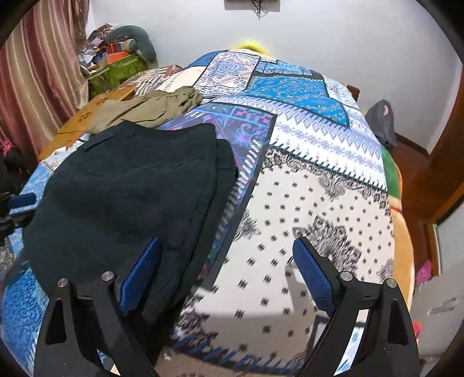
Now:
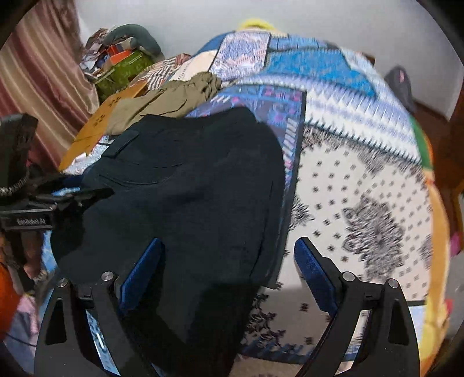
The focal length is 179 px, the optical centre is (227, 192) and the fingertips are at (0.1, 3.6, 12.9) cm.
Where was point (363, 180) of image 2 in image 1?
[320, 202]
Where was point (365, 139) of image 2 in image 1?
[329, 164]
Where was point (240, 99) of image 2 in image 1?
[212, 116]
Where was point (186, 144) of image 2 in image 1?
[154, 150]
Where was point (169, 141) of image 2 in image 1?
[140, 146]
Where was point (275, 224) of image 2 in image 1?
[214, 232]
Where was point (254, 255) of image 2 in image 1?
[188, 258]
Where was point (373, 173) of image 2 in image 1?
[332, 197]
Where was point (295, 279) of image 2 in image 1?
[231, 285]
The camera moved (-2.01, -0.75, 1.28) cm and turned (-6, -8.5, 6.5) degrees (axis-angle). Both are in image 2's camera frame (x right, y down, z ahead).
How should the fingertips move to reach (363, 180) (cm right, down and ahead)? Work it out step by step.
In image 1: (320, 202)
Lens distortion: too large to triangulate
Depth by eye ≈ 16.9 cm
Right of the camera ≈ 16.4 cm
Down from the camera ≈ -1.5 cm
Offset = (right, down, depth) − fingertips = (16.4, -1.5, 16.9) − (0.1, 3.6, 12.9) = (16.3, -5.1, 4.0) cm
Is that point where the fingertips would close? no
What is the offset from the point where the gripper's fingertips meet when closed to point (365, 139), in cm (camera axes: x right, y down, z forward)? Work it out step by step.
In image 1: (329, 164)
Lens distortion: too large to triangulate
Depth by eye ≈ 19.3 cm
Right of the camera ≈ 20.0 cm
Down from the camera ≈ -7.7 cm
Offset = (right, down, depth) − fingertips = (20.0, -7.7, 19.3) − (0.1, 3.6, 12.9) = (19.9, -11.3, 6.4) cm
Is that point where the fingertips would close? no
